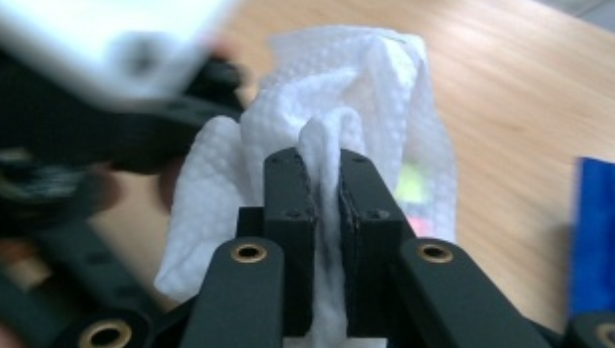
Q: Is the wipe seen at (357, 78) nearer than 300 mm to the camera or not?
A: Yes
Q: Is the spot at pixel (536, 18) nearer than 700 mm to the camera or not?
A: Yes
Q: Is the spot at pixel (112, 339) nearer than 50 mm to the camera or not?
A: No
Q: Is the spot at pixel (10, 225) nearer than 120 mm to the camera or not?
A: Yes
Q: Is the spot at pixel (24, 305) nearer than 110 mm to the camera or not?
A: Yes
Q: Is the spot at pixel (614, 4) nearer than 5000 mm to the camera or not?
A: Yes
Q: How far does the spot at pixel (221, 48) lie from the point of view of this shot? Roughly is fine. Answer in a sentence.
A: It's about 140 mm away.
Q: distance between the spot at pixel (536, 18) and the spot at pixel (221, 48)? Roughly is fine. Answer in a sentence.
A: My estimate is 435 mm.
